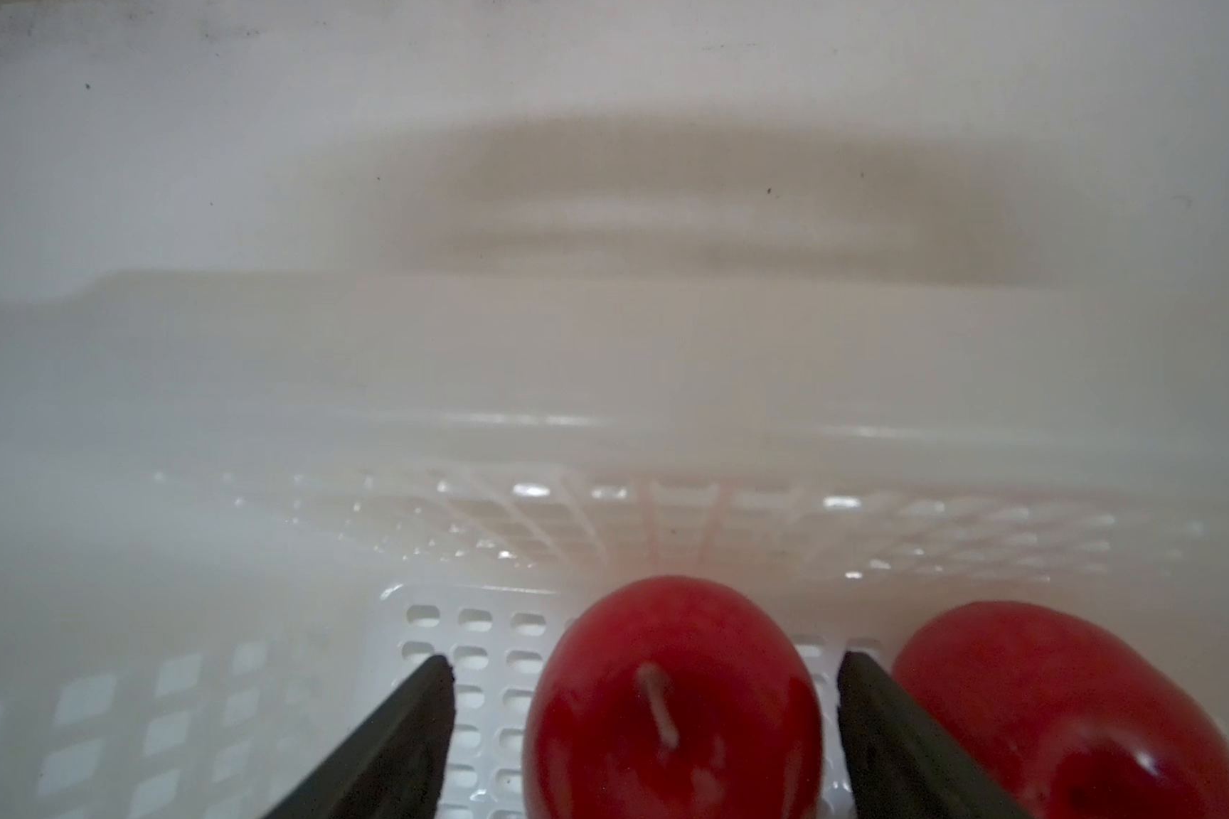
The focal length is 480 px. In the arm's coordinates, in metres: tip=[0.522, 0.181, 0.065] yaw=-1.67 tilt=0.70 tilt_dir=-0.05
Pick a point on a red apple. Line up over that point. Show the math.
Red apple: pixel (674, 704)
Spot straight below the gripper: (642, 683)
Gap right in the picture ≈ 0.006 m
Gap up in the picture ≈ 0.003 m
Picture right, in the arm's axes = (cos(yaw), sin(yaw)) = (cos(-1.67), sin(-1.67)) = (-0.099, -0.995)
Picture up, in the arm's axes = (-sin(yaw), cos(yaw)) = (0.995, -0.099)
Move = gap right · picture right + gap up · picture up = 0.006 · (-0.099, -0.995) + 0.003 · (0.995, -0.099) = (0.002, -0.006) m
New position = tip + move = (0.522, 0.181) + (0.002, -0.006) = (0.524, 0.175) m
Distance to move = √(0.002² + (-0.006)²) = 0.006 m
Lined up already (within 0.02 m)? 0.006 < 0.02, so yes
